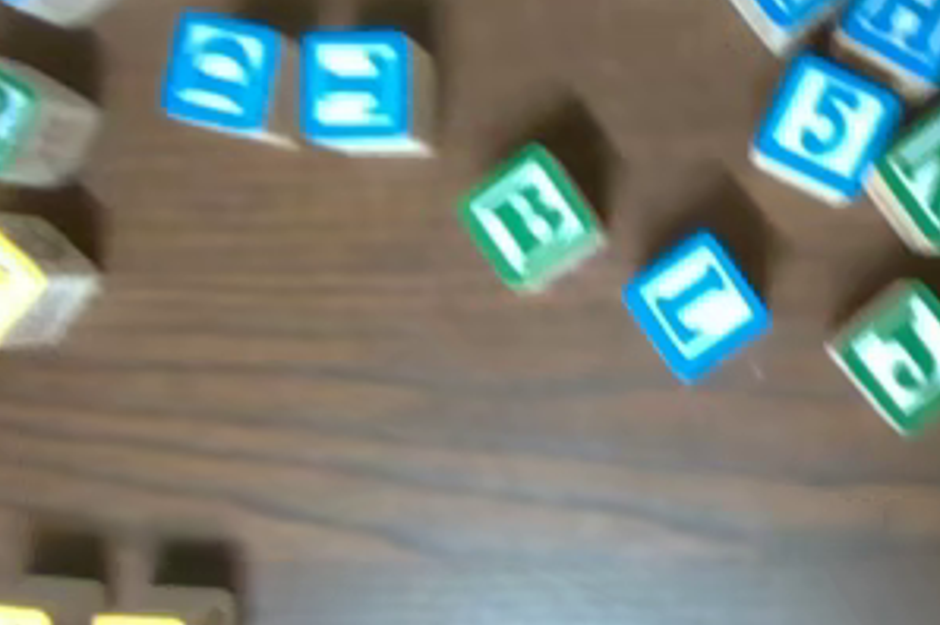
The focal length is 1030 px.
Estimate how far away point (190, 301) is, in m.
0.328
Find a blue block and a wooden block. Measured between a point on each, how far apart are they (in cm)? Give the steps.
Blue block: pixel (695, 304), depth: about 28.1 cm
Wooden block: pixel (7, 276), depth: about 30.2 cm
Offset across the image: about 20.2 cm
Depth offset = 30.2 - 28.1 = 2.1 cm
Total distance = sqrt(offset across the image^2 + depth offset^2) = sqrt(20.2^2 + 2.1^2) = 20.3 cm
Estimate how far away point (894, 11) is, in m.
0.273
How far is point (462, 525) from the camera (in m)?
0.321
